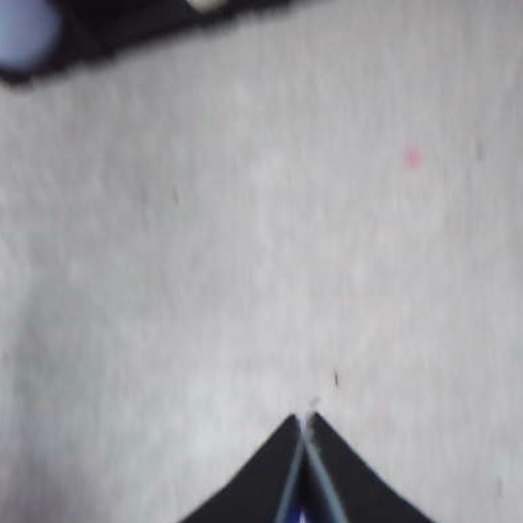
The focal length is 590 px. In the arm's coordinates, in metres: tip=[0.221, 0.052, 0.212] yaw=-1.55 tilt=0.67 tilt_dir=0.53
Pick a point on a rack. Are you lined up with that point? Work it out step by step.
Rack: at (127, 32)
Where the gripper would land if it went straight down: (437, 434)
Gap right in the image ≈ -0.198 m
Gap up in the image ≈ 0.268 m
Image right, in the arm's axes = (cos(yaw), sin(yaw)) = (cos(-1.55), sin(-1.55)) = (0.021, -1.000)
Image up, in the arm's axes = (-sin(yaw), cos(yaw)) = (1.000, 0.021)
Move = gap right × image right + gap up × image up = -0.198 × (0.021, -1.000) + 0.268 × (1.000, 0.021) = (0.264, 0.204) m
Goal = tip + move = (0.221, 0.052) + (0.264, 0.204) = (0.485, 0.256) m
Distance to move = √(0.264² + 0.204²) = 0.334 m
Lined up (within 0.02 m)? 0.334 ≥ 0.02, so no
